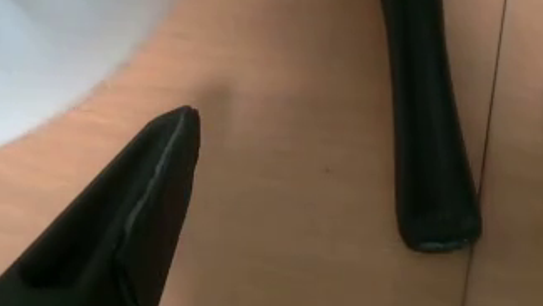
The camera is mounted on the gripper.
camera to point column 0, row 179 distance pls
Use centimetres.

15.6cm from the camera.

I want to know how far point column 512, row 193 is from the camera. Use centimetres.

Somewhere near 13.6cm.

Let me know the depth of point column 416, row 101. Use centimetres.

Point column 416, row 101 sits about 14.1cm away.

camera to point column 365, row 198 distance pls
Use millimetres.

Roughly 141mm from the viewpoint.

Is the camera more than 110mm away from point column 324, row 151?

yes

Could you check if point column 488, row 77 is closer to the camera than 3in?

no

